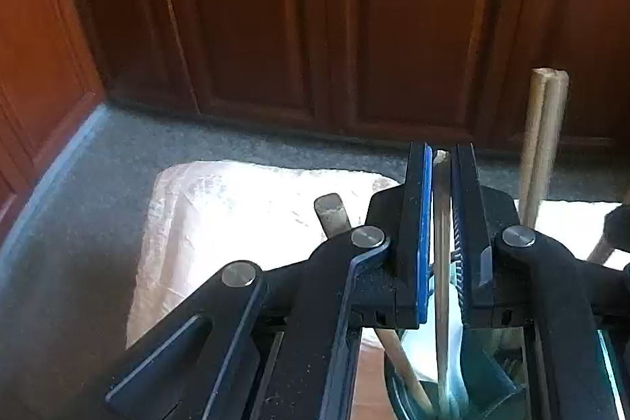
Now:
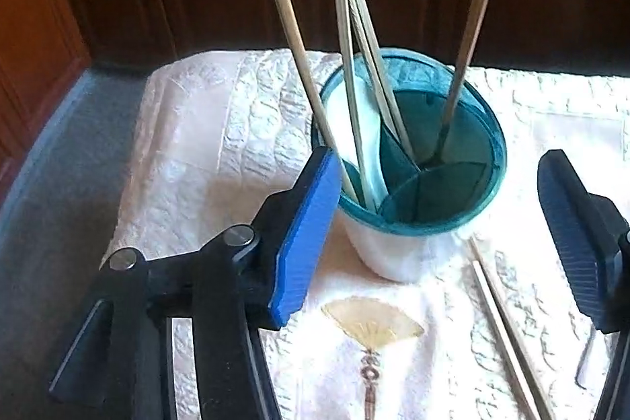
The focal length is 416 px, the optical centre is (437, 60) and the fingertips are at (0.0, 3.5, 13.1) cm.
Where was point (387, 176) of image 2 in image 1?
[471, 383]
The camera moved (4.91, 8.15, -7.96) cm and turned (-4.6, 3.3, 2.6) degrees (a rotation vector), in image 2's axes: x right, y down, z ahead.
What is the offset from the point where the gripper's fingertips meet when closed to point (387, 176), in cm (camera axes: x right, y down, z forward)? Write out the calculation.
Match in image 1: (471, 383)
Lens distortion: too large to triangulate
Depth: about 28.0 cm
Right of the camera: about -3.5 cm
Down from the camera: about 8.1 cm
Offset = (right, down, depth) - fingertips = (-3.5, 8.1, 28.0) - (0.0, 3.5, 13.1) = (-3.5, 4.6, 14.9) cm
Between the fingers? no
